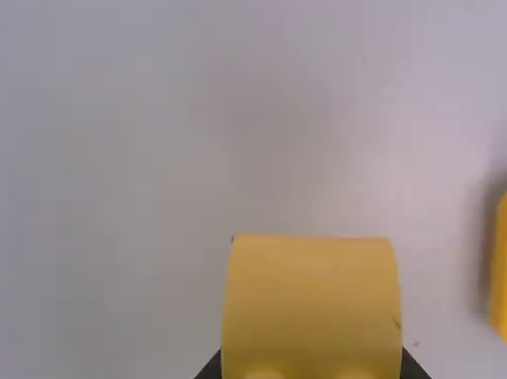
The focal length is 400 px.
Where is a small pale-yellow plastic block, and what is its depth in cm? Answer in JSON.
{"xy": [313, 321], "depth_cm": 6.9}
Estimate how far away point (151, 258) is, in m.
0.138
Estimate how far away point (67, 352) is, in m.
0.144
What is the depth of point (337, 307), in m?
0.069
